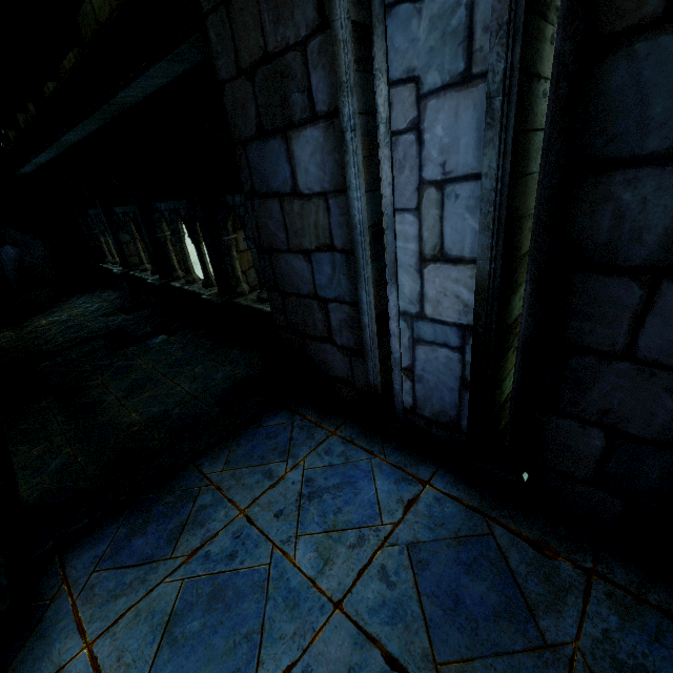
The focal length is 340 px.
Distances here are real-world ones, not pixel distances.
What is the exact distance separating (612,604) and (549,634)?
41 centimetres

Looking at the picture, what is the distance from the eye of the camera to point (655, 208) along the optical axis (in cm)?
143

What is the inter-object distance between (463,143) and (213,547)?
304 centimetres

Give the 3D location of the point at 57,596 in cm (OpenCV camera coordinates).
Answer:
(-185, 173, 223)

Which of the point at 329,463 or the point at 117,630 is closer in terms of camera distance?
the point at 117,630

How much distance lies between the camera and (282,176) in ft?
9.27

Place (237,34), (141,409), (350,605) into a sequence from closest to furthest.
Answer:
(350,605)
(237,34)
(141,409)

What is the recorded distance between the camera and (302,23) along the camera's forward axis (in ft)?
7.08

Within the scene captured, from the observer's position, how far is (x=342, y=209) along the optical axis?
254 cm

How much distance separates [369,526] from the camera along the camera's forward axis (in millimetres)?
2396

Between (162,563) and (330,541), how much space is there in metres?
1.18

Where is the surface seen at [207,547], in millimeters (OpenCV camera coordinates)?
(-922, 1509, 2408)

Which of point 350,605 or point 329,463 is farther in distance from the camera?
point 329,463

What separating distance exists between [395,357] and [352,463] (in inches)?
39.7

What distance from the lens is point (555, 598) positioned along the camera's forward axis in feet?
6.18

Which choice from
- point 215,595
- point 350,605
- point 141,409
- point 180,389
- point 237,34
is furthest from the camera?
point 180,389

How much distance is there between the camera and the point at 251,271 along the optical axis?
766cm

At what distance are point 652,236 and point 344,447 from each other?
8.39 feet

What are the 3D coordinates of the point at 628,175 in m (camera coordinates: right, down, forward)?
(1.25, -0.69, 1.44)

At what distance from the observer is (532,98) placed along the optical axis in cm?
177

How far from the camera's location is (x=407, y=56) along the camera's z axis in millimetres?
1831

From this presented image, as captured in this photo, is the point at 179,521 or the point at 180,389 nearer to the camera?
the point at 179,521

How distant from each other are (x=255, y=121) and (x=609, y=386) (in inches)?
123
